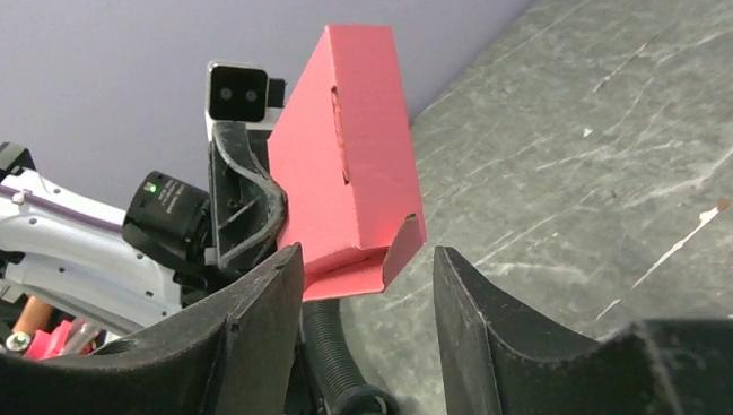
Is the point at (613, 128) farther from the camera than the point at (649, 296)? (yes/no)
Yes
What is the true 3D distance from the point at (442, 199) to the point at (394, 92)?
Approx. 489 mm
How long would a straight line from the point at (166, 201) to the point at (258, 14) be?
Approx. 438 mm
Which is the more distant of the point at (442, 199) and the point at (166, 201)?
The point at (442, 199)
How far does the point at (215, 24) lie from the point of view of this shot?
Approx. 712 mm
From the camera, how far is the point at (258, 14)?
Approx. 719 mm
